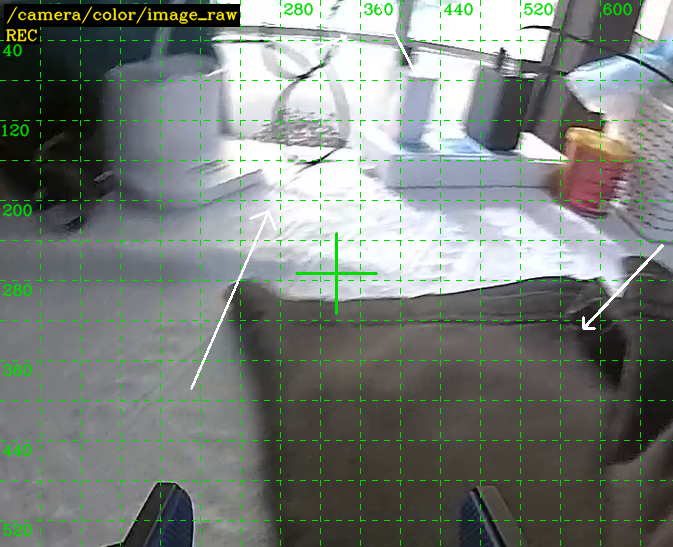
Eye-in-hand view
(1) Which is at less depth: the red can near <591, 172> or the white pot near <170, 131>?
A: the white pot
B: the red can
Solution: A: the white pot
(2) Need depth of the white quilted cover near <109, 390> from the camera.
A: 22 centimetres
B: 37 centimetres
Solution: A: 22 centimetres
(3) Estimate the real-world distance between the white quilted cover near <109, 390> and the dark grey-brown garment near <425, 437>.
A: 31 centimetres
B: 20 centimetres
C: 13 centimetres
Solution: C: 13 centimetres
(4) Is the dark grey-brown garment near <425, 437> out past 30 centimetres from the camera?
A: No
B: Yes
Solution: A: No
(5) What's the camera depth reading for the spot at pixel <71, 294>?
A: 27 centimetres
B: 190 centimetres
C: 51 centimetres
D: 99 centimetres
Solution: A: 27 centimetres
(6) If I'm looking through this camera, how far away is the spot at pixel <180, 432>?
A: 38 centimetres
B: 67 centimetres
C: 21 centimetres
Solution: C: 21 centimetres
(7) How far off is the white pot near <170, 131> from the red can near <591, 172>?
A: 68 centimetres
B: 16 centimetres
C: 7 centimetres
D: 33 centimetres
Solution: D: 33 centimetres
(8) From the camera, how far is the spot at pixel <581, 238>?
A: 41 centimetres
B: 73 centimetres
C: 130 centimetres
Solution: A: 41 centimetres
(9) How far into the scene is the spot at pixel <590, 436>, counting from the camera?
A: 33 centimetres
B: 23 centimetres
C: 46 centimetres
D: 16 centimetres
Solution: B: 23 centimetres
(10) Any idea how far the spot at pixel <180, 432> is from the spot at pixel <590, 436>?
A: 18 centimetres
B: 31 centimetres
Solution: A: 18 centimetres
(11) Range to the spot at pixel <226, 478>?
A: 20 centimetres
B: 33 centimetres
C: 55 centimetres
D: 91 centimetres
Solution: A: 20 centimetres
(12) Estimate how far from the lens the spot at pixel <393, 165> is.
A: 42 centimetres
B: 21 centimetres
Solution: A: 42 centimetres
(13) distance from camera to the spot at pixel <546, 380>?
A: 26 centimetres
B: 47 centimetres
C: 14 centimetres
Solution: A: 26 centimetres
